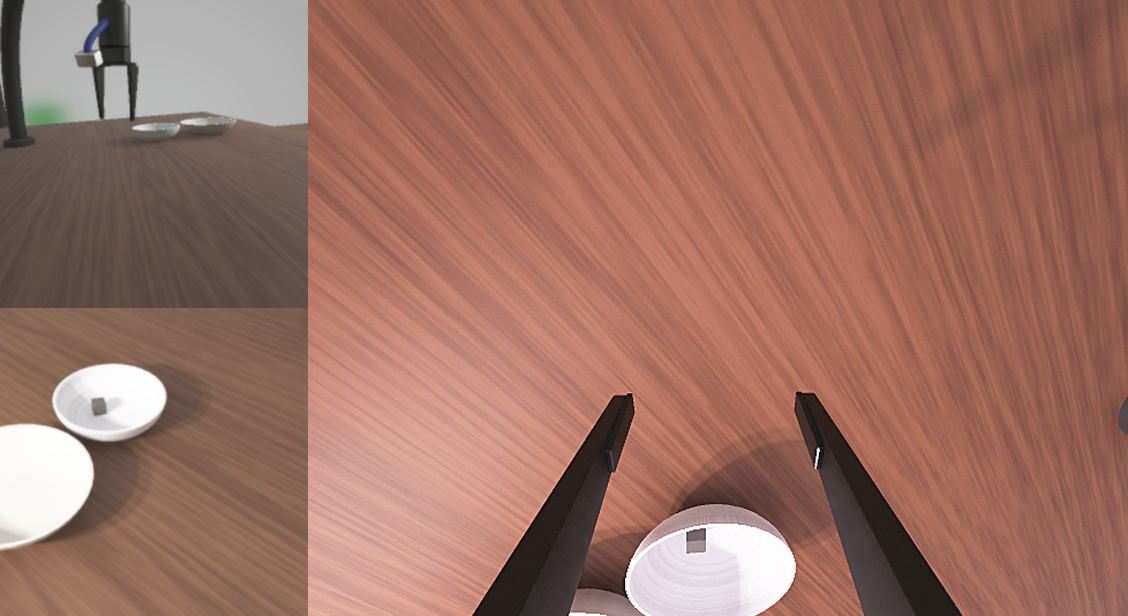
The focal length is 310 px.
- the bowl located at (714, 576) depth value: 11.6 inches
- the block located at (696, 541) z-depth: 10.1 inches
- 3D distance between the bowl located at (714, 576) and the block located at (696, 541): 2.9 inches
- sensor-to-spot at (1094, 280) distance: 8.7 inches
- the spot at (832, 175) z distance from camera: 7.1 inches
